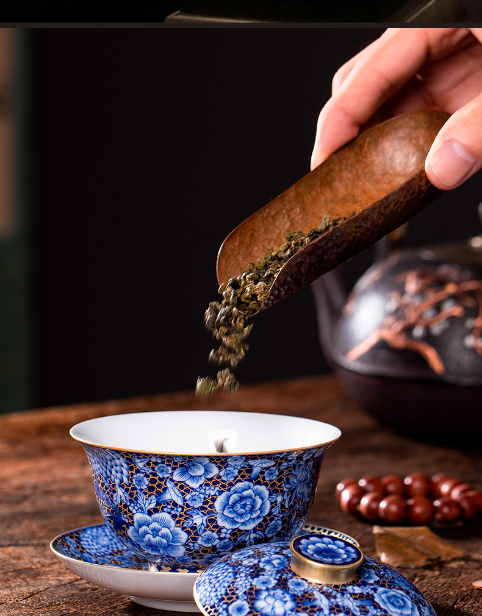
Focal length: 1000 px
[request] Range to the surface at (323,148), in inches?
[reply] 19.2
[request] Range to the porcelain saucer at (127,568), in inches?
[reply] 13.3
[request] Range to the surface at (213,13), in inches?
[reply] 13.9
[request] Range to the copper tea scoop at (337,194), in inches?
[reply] 17.8
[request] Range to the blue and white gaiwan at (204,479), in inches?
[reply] 13.4
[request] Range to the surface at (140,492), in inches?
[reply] 13.5
